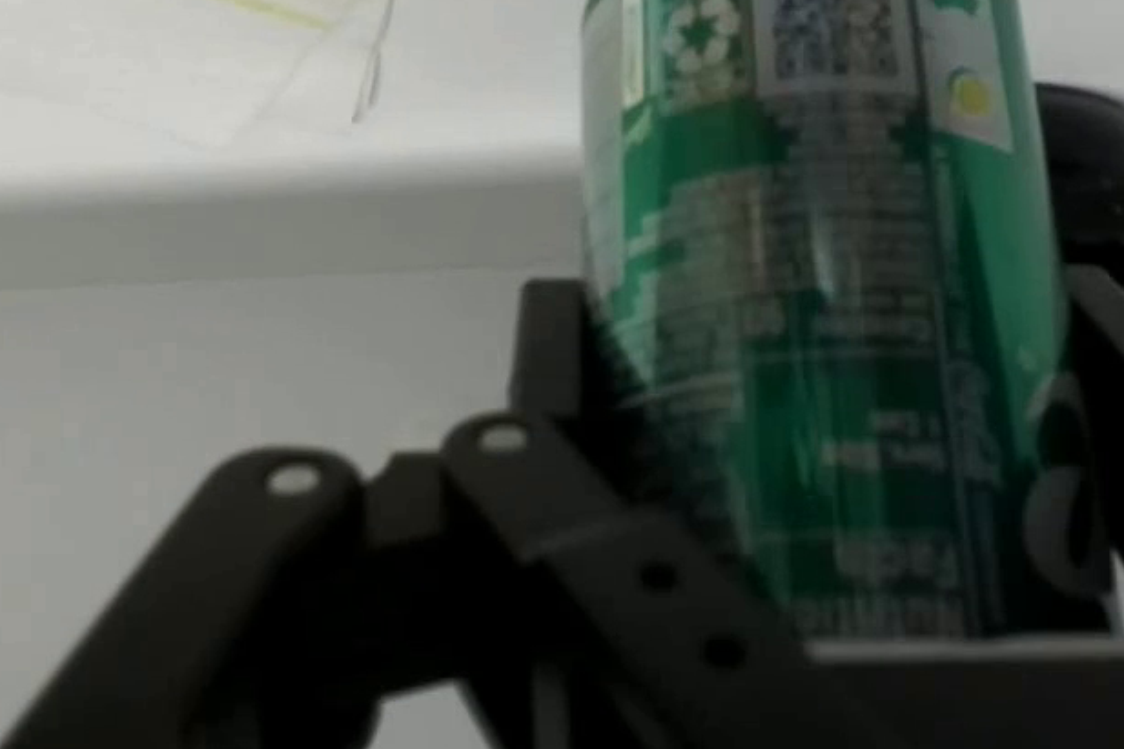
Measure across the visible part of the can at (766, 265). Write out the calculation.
Real span ≈ 5.2 cm
Edges: (585, 268), (1059, 261)
Span in pixels = √((1059 − 585)² + (268 − 261)²) = 474 px
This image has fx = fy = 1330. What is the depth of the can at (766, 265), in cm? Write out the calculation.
Depth = focal length × real span ÷ span in pixels = 1330 × 5.2 ÷ 474 = 14.6 cm
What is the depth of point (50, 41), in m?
0.31
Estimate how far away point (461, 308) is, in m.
0.45
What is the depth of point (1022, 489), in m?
0.13
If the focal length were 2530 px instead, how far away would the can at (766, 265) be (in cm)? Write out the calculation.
Depth = focal length × real span ÷ span in pixels = 2530 × 5.2 ÷ 474 = 27.8 cm
